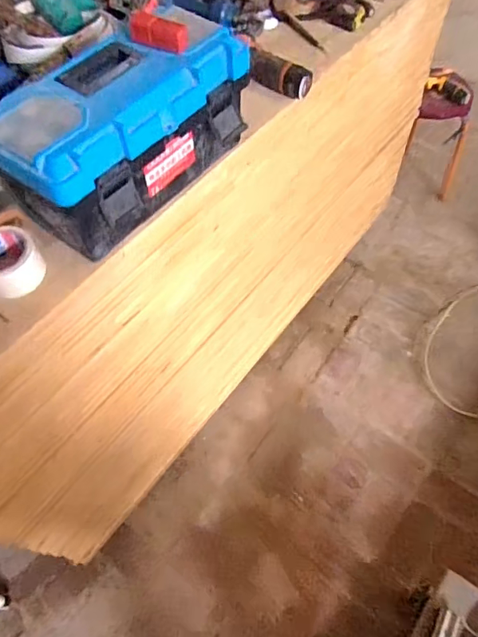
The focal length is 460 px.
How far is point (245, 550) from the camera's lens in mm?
1429

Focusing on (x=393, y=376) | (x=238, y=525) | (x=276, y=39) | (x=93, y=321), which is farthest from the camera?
(x=393, y=376)

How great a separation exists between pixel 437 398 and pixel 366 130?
961mm

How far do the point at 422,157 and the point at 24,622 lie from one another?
2.459 metres

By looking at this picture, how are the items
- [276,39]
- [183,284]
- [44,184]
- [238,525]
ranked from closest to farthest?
[44,184]
[183,284]
[276,39]
[238,525]

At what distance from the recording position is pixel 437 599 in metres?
1.060

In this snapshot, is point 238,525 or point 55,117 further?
point 238,525

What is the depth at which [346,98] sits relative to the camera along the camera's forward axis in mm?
1202

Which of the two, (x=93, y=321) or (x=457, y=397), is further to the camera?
(x=457, y=397)

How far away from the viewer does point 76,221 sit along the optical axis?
67.7cm

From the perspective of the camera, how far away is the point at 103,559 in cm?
142.5

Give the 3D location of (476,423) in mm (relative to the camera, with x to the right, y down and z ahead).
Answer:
(853, 382, 1621)

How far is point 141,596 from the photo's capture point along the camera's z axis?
1.359 metres

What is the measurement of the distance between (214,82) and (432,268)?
1506mm

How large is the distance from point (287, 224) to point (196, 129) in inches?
22.82

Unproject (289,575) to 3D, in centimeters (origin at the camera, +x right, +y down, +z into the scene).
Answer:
(16.0, 80.7, 137.2)

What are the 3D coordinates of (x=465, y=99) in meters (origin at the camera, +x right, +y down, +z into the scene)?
(0.886, -0.848, 1.880)

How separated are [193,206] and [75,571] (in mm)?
1231

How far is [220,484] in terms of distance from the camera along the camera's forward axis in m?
1.556

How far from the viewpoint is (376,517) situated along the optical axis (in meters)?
1.459

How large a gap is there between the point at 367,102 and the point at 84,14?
74.5 centimetres

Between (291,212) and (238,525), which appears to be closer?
(291,212)

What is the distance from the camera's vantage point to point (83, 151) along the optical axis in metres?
0.621
